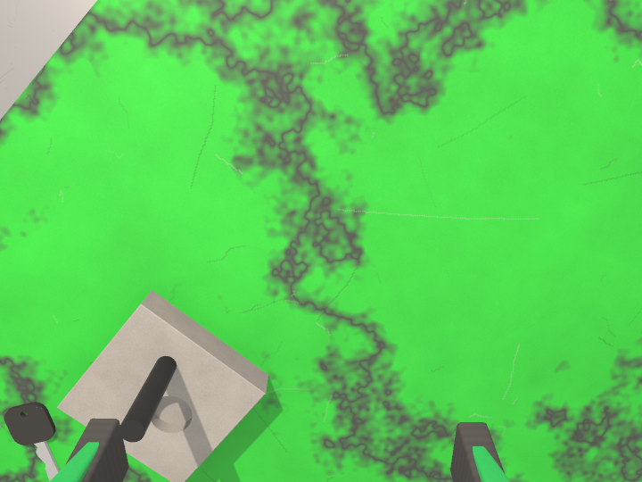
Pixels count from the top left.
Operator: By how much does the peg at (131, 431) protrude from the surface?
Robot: 5.7cm
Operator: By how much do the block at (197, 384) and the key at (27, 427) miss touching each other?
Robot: 2.1cm
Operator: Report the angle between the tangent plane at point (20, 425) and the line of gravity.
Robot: 90°
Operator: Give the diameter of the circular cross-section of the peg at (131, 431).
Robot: 1.1cm
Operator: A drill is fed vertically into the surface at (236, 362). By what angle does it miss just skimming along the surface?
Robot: 0°
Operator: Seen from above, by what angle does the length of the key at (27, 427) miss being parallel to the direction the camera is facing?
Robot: 9°
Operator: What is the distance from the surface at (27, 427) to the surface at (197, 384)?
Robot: 11.3cm
